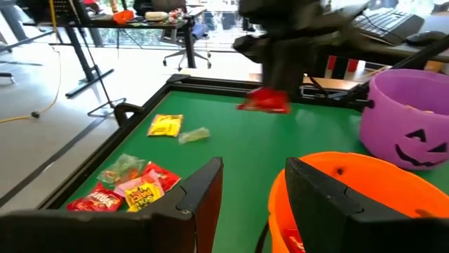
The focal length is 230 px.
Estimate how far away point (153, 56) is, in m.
3.37
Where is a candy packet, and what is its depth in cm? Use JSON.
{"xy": [123, 171], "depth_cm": 42.4}
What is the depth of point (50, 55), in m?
3.45
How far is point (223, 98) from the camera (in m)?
0.65
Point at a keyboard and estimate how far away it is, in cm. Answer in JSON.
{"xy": [386, 24], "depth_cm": 84.6}
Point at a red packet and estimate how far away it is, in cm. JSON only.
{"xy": [169, 178], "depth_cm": 41.0}
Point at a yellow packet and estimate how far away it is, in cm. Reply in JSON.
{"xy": [165, 124], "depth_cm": 54.2}
